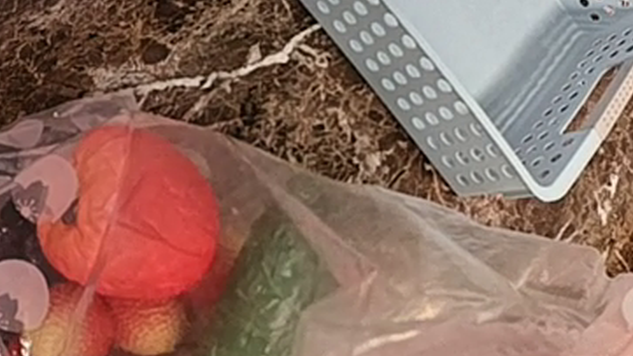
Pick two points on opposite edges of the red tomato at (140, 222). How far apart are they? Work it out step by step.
Real size ≈ 5.7 cm
Edge pixels: (77, 188), (213, 262)
Apparent size = √((213 - 77)² + (262 - 188)²) = 155 px
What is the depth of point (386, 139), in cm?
36.7
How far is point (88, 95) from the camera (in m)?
0.32
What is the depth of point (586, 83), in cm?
36.8
